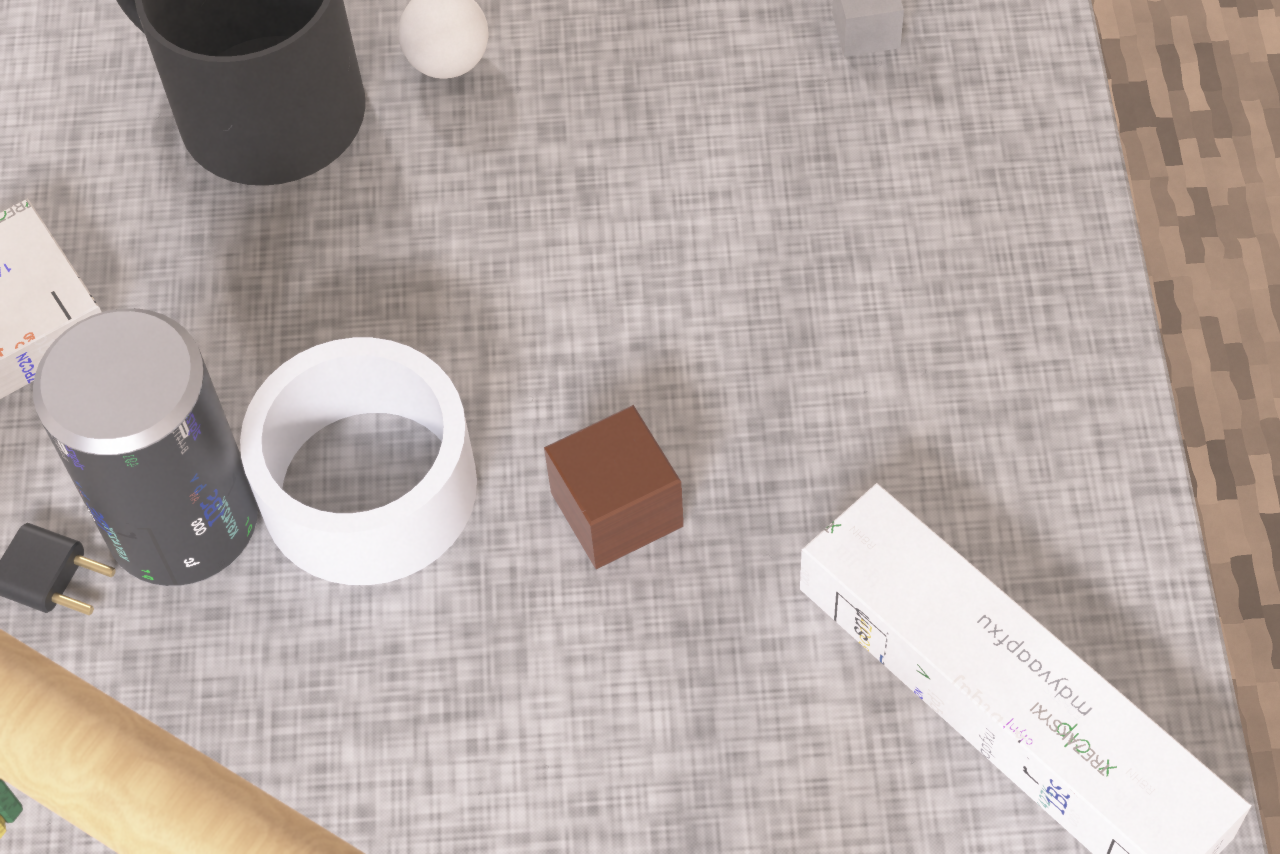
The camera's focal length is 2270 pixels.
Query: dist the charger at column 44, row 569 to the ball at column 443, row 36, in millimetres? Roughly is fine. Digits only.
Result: 309
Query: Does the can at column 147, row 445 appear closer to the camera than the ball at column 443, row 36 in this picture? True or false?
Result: True.
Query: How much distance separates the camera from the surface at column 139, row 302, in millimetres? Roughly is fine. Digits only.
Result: 1036
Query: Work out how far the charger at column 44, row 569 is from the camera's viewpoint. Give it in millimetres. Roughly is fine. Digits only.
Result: 952
